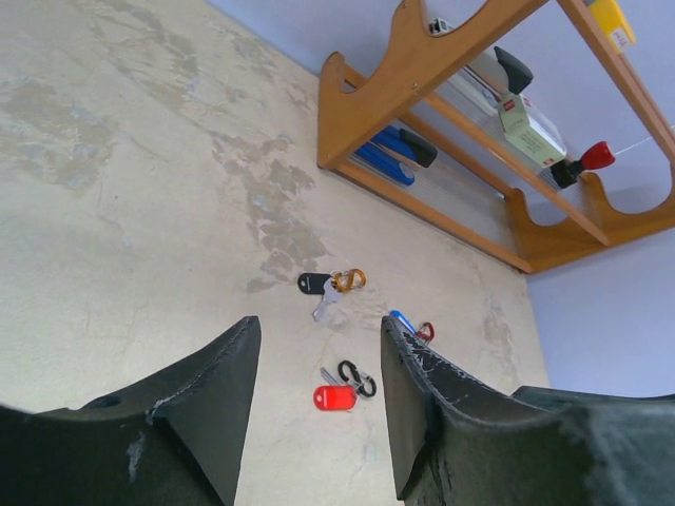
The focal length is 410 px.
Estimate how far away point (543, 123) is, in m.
0.530
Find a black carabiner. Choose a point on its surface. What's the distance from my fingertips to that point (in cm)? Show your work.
Where the fingertips would meet: pixel (320, 325), depth ≈ 14.8 cm
Black carabiner: pixel (360, 378), depth ≈ 41.5 cm
Forward = object depth − fingertip depth = 41.5 − 14.8 = 26.7 cm
Right of the fingertips ≈ 2.6 cm
Down from the fingertips ≈ 9.9 cm
Total distance = √(forward² + right² + down²) = √(26.7² + 2.6² + 9.9²) = 28.6 cm
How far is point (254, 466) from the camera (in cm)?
31.9
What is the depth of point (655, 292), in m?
0.641
